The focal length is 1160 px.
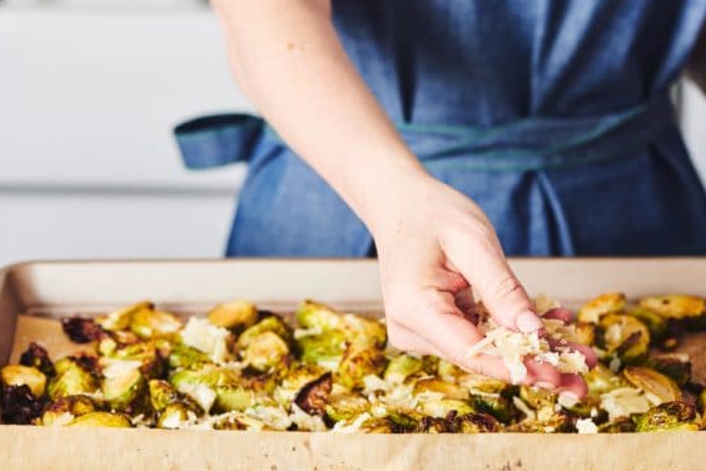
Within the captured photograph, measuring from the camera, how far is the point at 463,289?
983 millimetres

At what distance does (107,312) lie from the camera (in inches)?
52.5

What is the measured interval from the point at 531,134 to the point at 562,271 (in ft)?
0.74

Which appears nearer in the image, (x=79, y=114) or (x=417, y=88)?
(x=417, y=88)

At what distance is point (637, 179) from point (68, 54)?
4.84 ft

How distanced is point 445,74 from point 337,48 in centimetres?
36

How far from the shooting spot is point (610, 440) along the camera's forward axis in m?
0.96

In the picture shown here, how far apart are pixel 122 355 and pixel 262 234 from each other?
418 mm

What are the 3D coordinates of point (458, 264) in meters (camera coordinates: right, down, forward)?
(0.08, 0.02, 0.92)

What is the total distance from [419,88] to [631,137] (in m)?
0.29

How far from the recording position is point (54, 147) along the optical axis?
8.77ft

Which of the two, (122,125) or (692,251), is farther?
(122,125)

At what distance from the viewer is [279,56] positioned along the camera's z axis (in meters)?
1.13

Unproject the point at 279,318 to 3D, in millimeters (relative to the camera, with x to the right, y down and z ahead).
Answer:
(-79, 90, 1264)

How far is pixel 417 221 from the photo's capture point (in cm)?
95

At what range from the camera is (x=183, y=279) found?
1.35m

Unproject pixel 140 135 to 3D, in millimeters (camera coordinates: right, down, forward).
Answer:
(-483, -227, 2660)

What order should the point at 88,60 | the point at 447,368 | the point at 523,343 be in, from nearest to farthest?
1. the point at 523,343
2. the point at 447,368
3. the point at 88,60

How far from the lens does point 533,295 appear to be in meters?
1.32

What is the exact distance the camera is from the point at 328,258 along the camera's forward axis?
1.34 metres

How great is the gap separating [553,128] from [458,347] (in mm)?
659

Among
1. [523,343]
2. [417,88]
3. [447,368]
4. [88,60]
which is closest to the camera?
[523,343]

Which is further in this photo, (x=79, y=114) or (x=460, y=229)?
(x=79, y=114)
